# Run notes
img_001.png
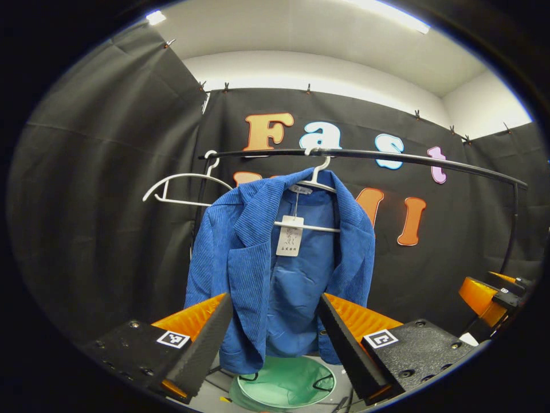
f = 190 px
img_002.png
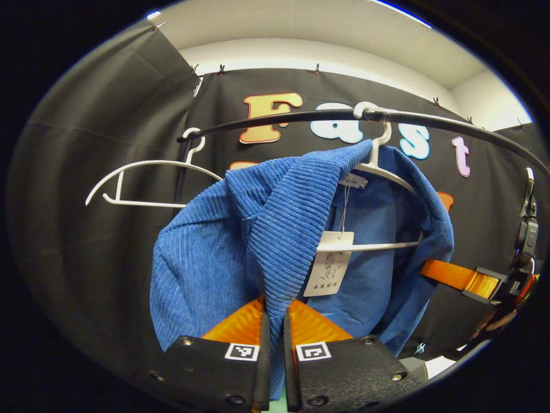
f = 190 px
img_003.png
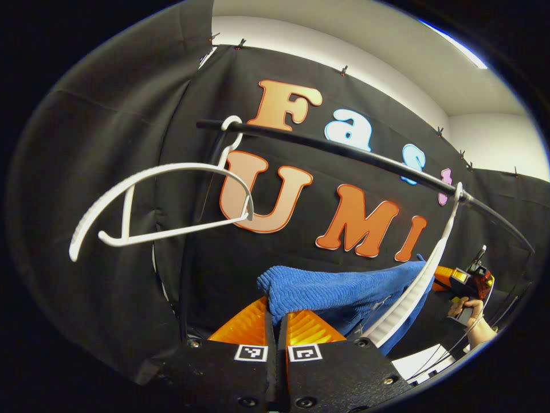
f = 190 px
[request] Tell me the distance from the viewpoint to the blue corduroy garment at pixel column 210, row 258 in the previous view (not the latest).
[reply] 13.3 cm
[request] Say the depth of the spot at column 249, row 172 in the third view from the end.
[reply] 93.5 cm
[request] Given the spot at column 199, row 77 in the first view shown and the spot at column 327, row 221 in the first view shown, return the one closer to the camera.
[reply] the spot at column 327, row 221 in the first view shown
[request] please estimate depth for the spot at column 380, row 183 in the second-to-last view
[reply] 18.6 cm
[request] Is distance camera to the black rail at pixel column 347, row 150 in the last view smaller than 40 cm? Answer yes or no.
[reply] yes
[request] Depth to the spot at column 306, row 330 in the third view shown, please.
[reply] 8.3 cm
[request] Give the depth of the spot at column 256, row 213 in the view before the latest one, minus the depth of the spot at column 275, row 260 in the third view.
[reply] -58.7 cm
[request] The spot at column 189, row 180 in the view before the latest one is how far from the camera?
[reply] 79.3 cm
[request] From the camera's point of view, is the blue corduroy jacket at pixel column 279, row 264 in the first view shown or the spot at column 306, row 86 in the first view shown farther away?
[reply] the spot at column 306, row 86 in the first view shown
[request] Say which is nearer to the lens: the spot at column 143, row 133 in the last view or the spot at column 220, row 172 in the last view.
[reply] the spot at column 220, row 172 in the last view
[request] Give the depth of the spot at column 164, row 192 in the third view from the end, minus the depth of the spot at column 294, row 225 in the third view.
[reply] -28.4 cm
